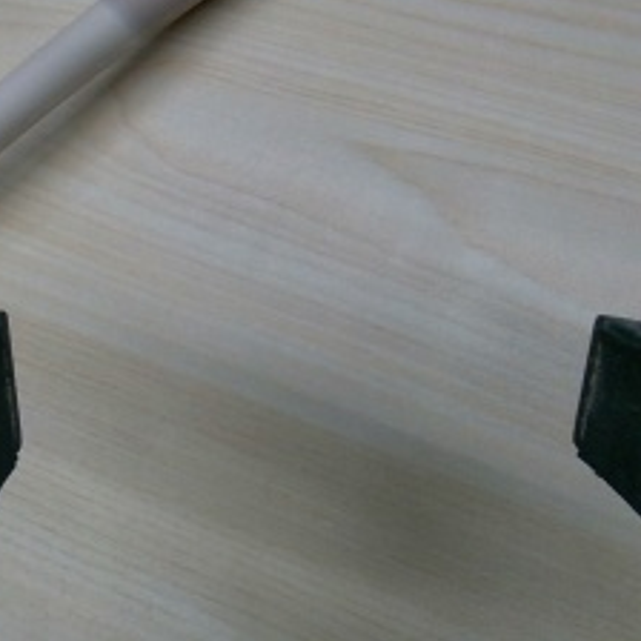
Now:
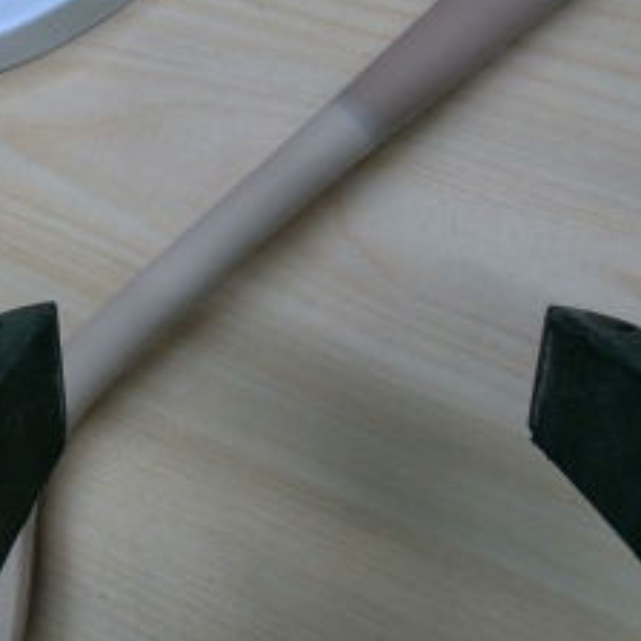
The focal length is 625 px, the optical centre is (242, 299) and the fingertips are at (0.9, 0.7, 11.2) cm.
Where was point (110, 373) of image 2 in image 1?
out of view
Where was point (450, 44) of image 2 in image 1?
out of view
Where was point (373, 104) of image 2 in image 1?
[135, 3]
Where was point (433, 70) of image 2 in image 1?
out of view
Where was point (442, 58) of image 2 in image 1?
out of view
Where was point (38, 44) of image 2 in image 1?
out of view
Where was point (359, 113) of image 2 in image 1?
[122, 10]
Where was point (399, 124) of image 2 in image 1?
[162, 22]
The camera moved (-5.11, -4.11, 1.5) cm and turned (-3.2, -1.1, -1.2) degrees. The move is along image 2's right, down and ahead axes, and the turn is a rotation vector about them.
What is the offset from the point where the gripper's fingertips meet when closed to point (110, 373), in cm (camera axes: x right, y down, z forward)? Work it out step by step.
Same point in image 1: out of view, so can't triangulate
Depth ≈ 14.3 cm
Right of the camera = (x − centre x) × depth ÷ focal length = (110 − 242) × 14.3 ÷ 625 = -3.0 cm
Down from the camera = (y − centre y) × depth ÷ focal length = (373 − 299) × 14.3 ÷ 625 = 1.7 cm
From the fingertips = (right, down, depth) − fingertips = (-3.0, 1.7, 14.3) − (0.9, 0.7, 11.2) = (-3.9, 1.0, 3.1) cm
Between the fingers? no
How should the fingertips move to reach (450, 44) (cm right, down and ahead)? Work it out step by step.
Same point in image 1: out of view, so can't triangulate
Depth ≈ 14.3 cm
Right of the camera = (x − centre x) × depth ÷ focal length = (450 − 242) × 14.3 ÷ 625 = 4.8 cm
Down from the camera = (y − centre y) × depth ÷ focal length = (44 − 299) × 14.3 ÷ 625 = -5.8 cm
From the fingertips = (right, down, depth) − fingertips = (4.8, -5.8, 14.3) − (0.9, 0.7, 11.2) = (3.9, -6.5, 3.1) cm
Between the fingers? no
